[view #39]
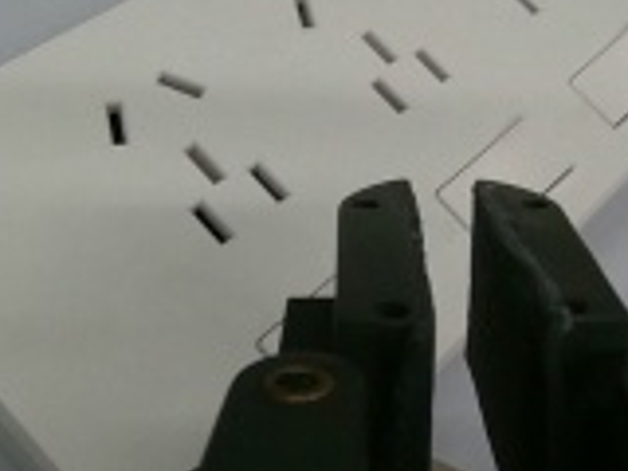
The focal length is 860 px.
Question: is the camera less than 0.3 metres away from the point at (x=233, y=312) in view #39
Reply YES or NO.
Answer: YES

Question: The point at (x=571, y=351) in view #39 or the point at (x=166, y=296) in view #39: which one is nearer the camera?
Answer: The point at (x=571, y=351) in view #39 is the nearer one.

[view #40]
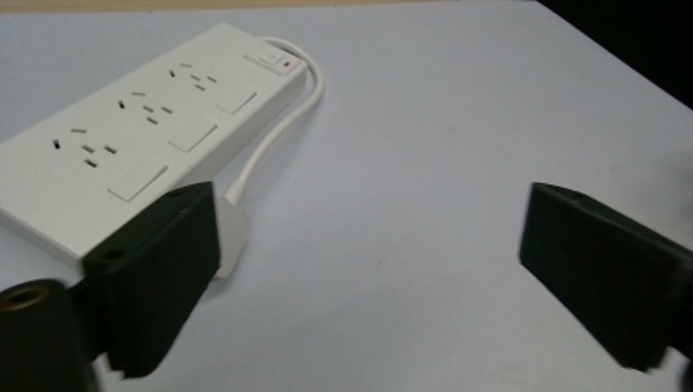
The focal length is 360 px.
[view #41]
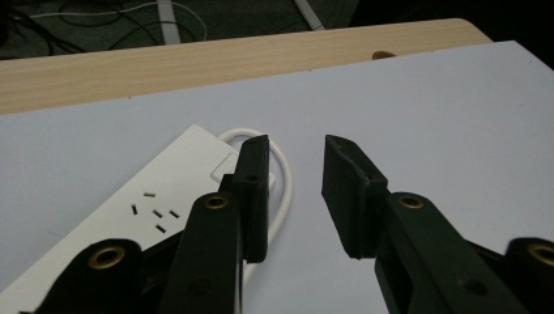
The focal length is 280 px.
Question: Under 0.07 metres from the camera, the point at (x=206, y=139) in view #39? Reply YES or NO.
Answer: NO

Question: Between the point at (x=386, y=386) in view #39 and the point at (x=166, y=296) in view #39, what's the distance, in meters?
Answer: Around 0.065 metres, point to point.

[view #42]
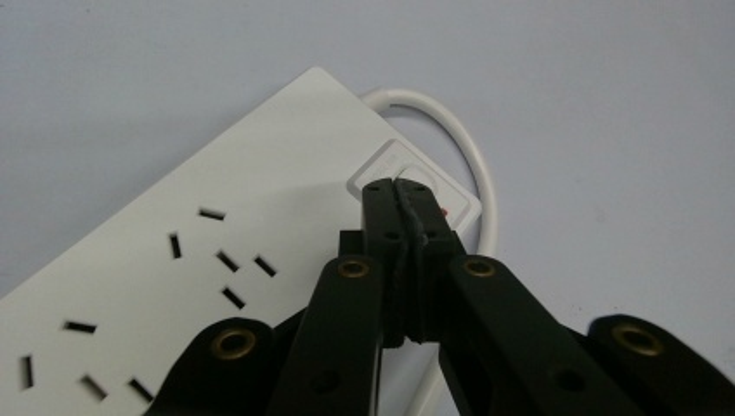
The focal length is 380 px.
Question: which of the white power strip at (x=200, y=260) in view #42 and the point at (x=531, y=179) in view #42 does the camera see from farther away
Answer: It's the point at (x=531, y=179) in view #42.

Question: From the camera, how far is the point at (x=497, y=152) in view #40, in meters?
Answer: Roughly 0.321 metres from the viewpoint.

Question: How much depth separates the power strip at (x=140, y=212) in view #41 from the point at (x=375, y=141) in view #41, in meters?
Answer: 0.105 metres farther.

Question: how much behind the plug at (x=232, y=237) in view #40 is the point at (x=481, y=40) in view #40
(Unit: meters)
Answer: Roughly 0.262 metres farther from the camera.

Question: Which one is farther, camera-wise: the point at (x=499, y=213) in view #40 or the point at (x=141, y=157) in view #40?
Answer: Looks like the point at (x=499, y=213) in view #40.

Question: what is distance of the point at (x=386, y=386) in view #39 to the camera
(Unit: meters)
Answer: The point at (x=386, y=386) in view #39 sits about 0.078 metres away.

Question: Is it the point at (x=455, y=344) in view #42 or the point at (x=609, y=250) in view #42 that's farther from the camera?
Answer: The point at (x=609, y=250) in view #42, it's more distant.

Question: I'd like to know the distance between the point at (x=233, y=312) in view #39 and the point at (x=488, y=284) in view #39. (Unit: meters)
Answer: Estimated: 0.052 metres.

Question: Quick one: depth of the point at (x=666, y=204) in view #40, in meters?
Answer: Somewhere near 0.341 metres.

